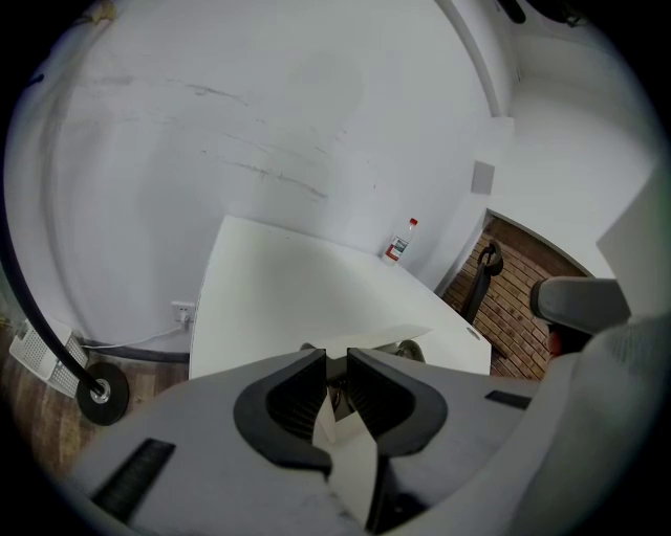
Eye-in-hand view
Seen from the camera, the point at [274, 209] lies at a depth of 42.7 centimetres.
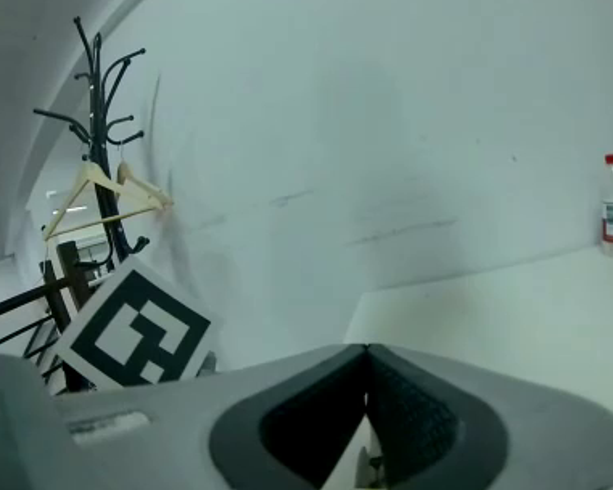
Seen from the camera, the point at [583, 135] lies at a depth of 29.4 centimetres.
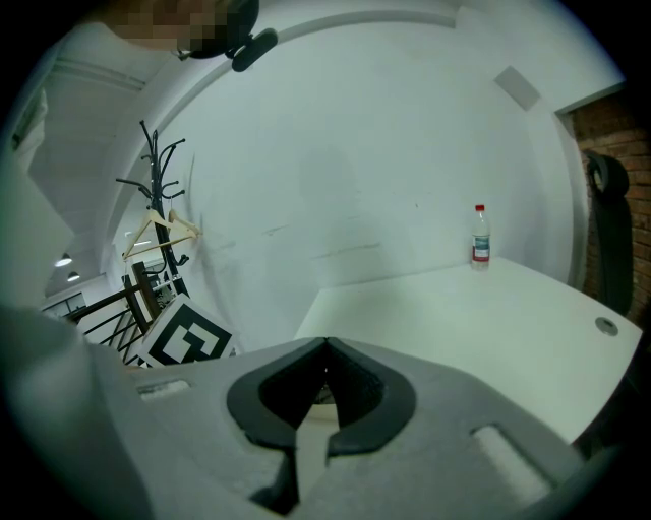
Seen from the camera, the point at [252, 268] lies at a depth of 70.1 centimetres.
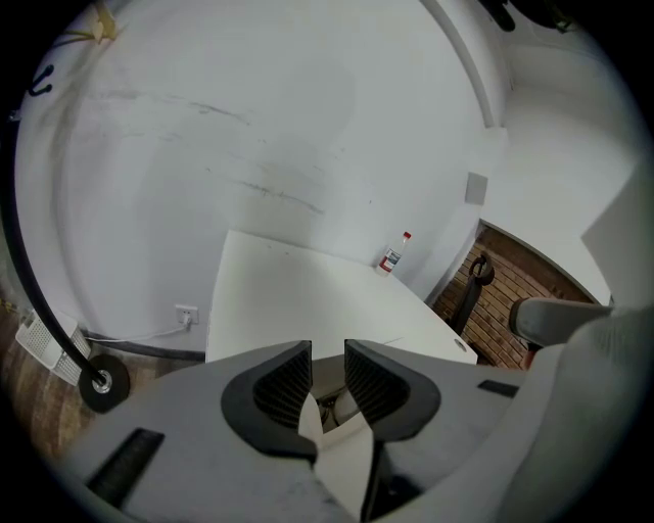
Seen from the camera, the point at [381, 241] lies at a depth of 71.1 centimetres.
